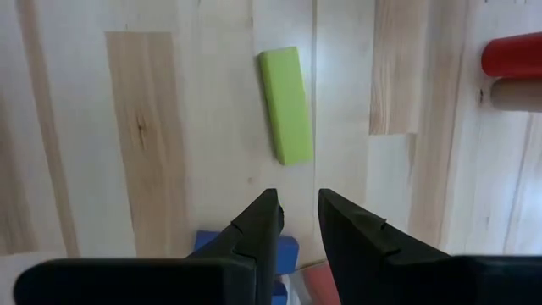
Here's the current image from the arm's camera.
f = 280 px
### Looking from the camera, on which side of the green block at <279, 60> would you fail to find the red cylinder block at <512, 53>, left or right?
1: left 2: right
1

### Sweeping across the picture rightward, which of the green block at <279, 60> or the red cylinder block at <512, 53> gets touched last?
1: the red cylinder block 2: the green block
1

